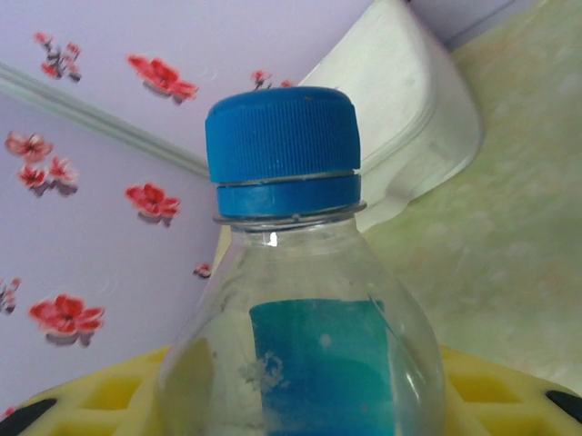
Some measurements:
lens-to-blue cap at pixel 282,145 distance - 68 millimeters.
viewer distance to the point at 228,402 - 61 millimeters.
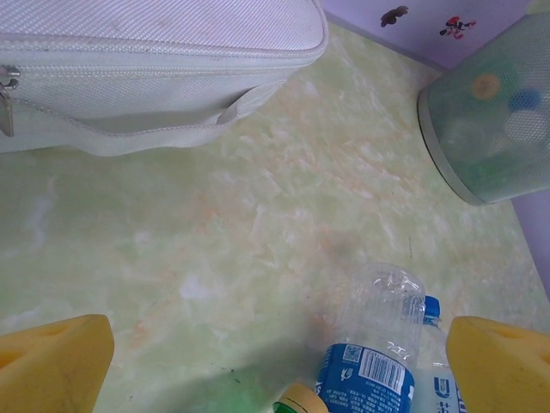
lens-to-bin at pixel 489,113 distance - 415 millimeters.
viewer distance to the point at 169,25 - 163 millimeters.
